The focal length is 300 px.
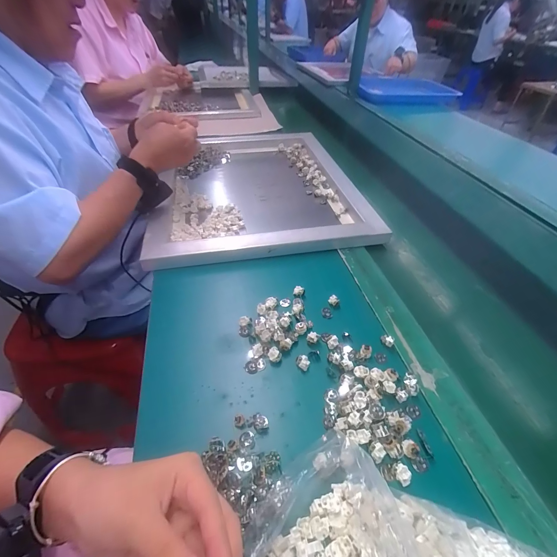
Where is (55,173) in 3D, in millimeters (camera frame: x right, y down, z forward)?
(-331, -157, 442)

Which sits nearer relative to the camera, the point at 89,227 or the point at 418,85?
the point at 89,227

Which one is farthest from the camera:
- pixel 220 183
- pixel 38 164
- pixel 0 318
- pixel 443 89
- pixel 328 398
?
pixel 0 318

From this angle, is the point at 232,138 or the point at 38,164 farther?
the point at 232,138

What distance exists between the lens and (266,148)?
33.78 inches

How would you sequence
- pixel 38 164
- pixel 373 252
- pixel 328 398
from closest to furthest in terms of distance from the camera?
pixel 328 398
pixel 38 164
pixel 373 252

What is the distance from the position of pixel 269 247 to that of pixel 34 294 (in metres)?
0.469

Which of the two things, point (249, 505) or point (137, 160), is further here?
point (137, 160)

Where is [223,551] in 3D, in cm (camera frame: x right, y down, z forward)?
(-3.1, 15.3, 16.7)

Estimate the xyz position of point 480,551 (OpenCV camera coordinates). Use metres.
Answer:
(0.156, 0.210, 0.229)

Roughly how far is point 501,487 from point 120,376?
2.490ft

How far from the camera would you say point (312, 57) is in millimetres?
2106

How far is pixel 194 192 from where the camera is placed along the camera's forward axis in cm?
63.4

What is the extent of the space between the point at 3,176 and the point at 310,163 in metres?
0.589

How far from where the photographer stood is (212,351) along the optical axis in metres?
0.371

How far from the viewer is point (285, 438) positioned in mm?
299

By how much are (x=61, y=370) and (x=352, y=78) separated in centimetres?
153.3

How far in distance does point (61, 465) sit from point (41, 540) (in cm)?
4.7

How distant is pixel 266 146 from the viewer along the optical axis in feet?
2.828

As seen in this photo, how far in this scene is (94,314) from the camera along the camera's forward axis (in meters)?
0.610

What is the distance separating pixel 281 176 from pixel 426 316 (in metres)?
0.461

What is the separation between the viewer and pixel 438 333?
0.410 m

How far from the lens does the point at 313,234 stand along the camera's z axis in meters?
0.509
